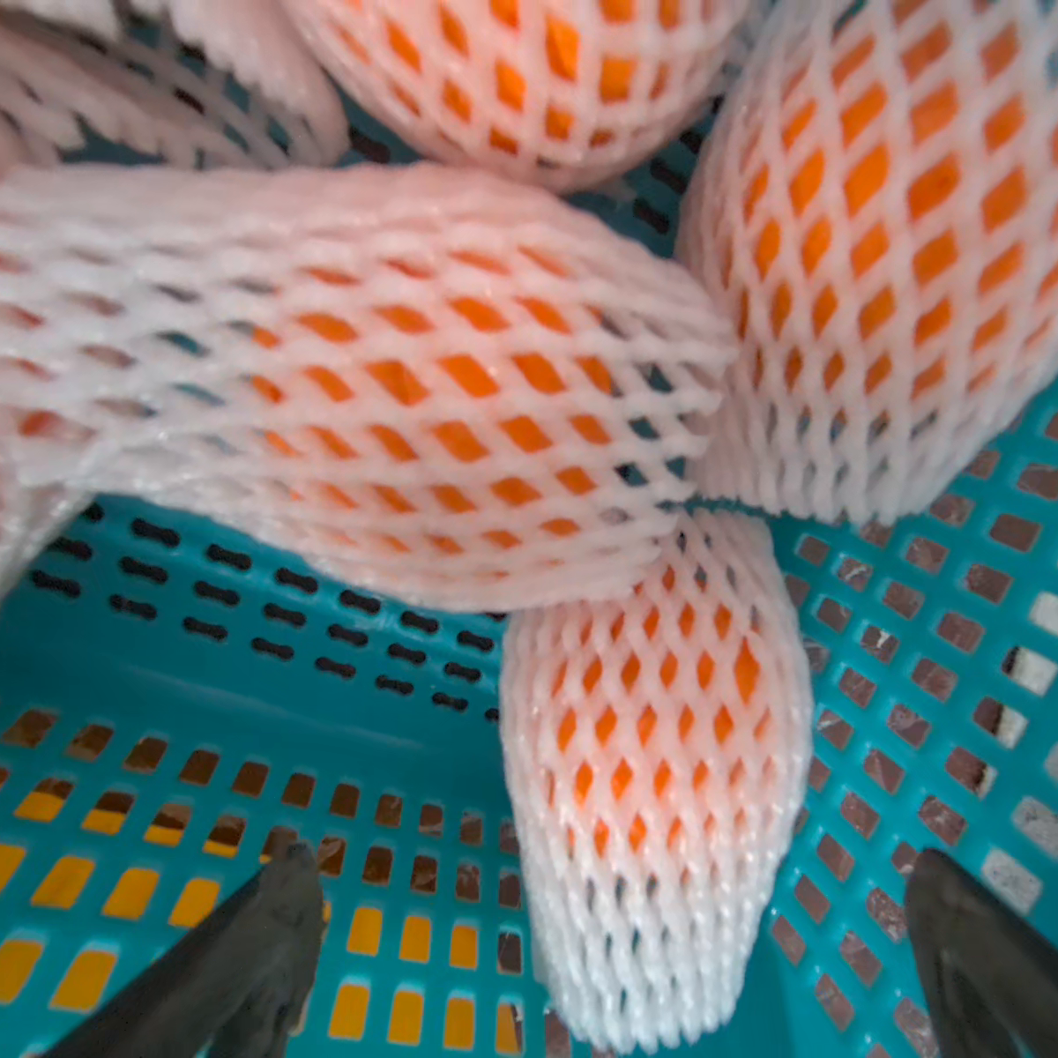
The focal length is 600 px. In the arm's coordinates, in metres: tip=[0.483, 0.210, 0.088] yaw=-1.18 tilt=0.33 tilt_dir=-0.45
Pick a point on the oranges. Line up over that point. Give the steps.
Oranges: pixel (645, 733)
Spot straight below the gripper: (594, 814)
Gap right in the picture ~ 0.010 m
Gap up in the picture ~ 0.012 m
Picture right, in the arm's axes = (cos(yaw), sin(yaw)) = (cos(-1.18), sin(-1.18)) = (0.381, -0.925)
Picture up, in the arm's axes = (-sin(yaw), cos(yaw)) = (0.925, 0.381)
Move = gap right * picture right + gap up * picture up = 0.010 * (0.381, -0.925) + 0.012 * (0.925, 0.381) = (0.015, -0.005) m
Target = tip + move = (0.483, 0.210) + (0.015, -0.005) = (0.498, 0.205) m
Length of the move = sqrt(0.015**2 + (-0.005)**2) = 0.016 m
Already lined up (within 0.02 m)? 0.016 < 0.02, so yes
